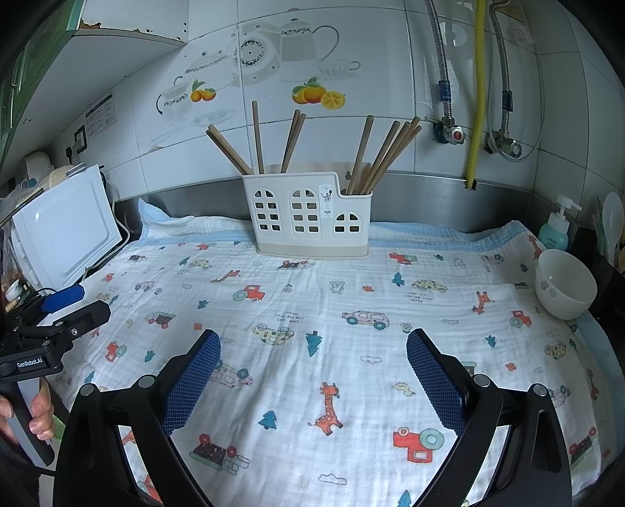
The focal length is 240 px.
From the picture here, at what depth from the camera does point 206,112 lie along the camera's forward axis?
40.3cm

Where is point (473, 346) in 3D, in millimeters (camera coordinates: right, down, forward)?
(185, 92, 218)

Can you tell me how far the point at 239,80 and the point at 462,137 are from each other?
1.416 feet

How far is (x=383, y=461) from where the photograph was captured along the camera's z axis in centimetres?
14.0

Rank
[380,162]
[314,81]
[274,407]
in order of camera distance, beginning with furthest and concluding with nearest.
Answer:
[314,81], [380,162], [274,407]

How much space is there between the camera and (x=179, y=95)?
0.38 metres

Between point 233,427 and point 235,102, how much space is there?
532 mm

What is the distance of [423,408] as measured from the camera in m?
0.17

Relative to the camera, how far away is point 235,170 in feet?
1.57

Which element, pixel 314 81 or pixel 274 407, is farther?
pixel 314 81

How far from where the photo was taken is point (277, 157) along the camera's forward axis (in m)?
0.45

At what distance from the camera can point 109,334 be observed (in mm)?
262

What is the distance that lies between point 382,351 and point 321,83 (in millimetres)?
450

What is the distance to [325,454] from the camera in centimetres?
15.2

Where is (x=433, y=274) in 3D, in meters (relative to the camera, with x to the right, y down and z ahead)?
(0.184, 0.014, 0.332)

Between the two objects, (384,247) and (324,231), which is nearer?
(324,231)

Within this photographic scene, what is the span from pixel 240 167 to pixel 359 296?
0.830 ft

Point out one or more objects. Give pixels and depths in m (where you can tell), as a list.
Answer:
- soap bottle (554, 230)
- white board (66, 230)
- yellow hose (479, 93): 0.272 m
- white bowl (563, 283)
